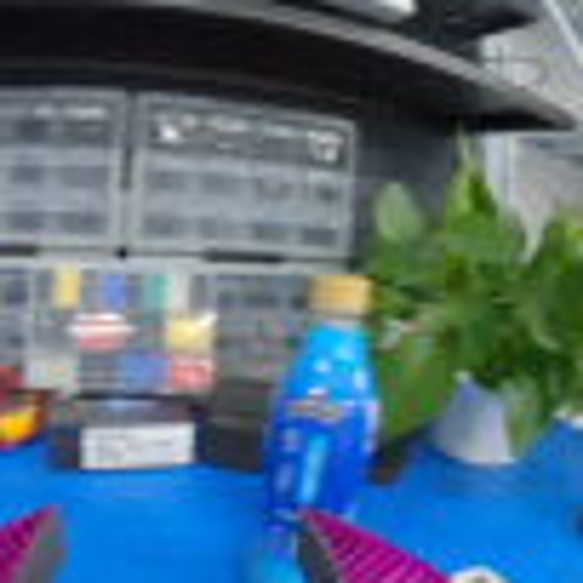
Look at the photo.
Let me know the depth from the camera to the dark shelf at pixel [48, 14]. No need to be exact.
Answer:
The depth is 38 cm.
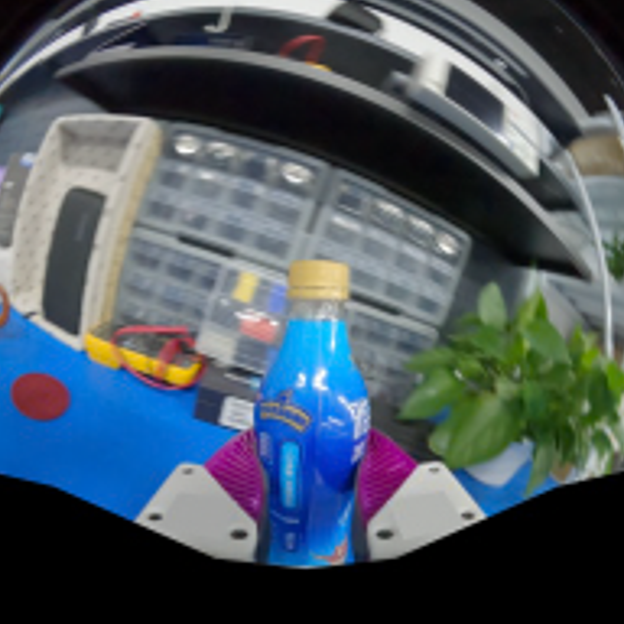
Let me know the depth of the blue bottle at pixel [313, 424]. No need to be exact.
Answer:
The depth is 10 cm.
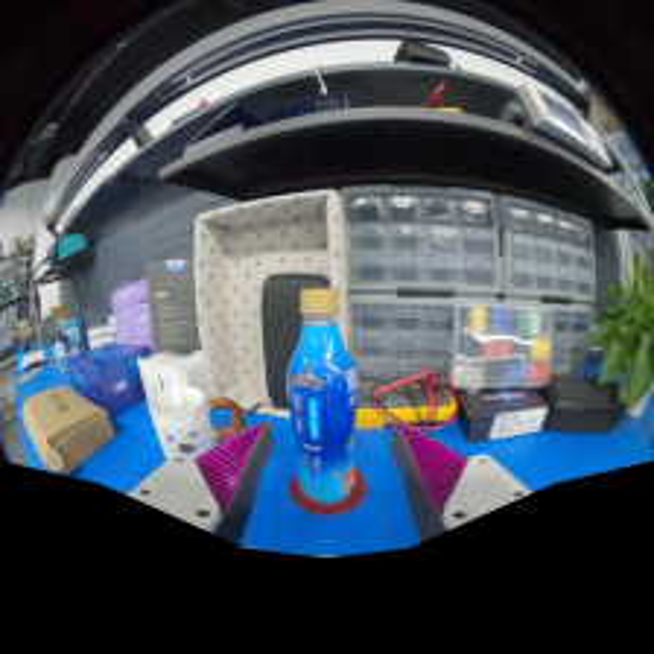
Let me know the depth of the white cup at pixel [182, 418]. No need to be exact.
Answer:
The depth is 24 cm.
